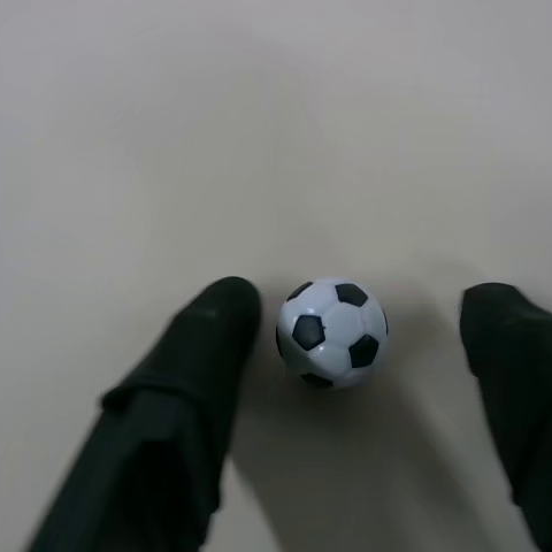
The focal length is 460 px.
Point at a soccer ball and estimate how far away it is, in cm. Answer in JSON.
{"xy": [331, 334], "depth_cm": 8.3}
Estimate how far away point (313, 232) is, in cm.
11.2
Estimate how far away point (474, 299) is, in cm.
9.8
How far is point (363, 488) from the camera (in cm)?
8.5
